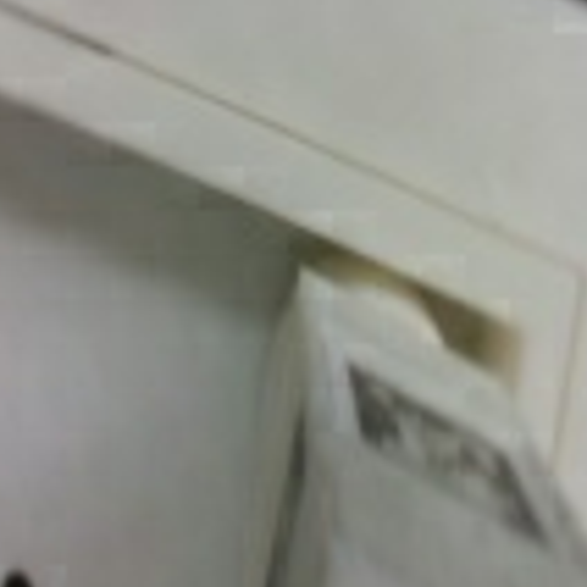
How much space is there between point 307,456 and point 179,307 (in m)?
0.07

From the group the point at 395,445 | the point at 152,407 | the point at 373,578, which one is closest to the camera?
the point at 373,578

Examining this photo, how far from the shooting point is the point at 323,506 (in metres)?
0.07

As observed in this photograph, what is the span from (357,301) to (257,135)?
0.02 metres

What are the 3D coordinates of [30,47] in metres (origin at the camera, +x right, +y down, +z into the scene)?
(-0.037, -0.019, 0.123)

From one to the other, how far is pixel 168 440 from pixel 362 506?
89 mm

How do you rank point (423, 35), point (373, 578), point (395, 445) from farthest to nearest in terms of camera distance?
point (423, 35) → point (395, 445) → point (373, 578)

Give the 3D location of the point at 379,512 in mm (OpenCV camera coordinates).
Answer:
(7, 10, 72)

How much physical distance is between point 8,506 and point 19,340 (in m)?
0.02

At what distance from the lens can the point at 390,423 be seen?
0.299 ft

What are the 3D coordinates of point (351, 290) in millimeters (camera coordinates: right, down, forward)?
(9, 0, 130)

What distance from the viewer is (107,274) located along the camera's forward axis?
0.15 m

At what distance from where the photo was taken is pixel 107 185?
15.1cm

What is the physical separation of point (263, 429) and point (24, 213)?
0.150 ft

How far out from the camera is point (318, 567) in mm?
67

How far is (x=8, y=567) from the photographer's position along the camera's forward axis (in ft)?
0.52

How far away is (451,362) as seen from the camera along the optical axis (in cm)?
12.4

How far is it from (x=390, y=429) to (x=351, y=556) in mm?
27

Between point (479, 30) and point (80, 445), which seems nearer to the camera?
point (479, 30)

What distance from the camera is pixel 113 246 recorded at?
0.500ft

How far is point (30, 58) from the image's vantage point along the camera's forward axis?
0.405 ft

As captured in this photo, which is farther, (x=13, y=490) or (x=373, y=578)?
(x=13, y=490)
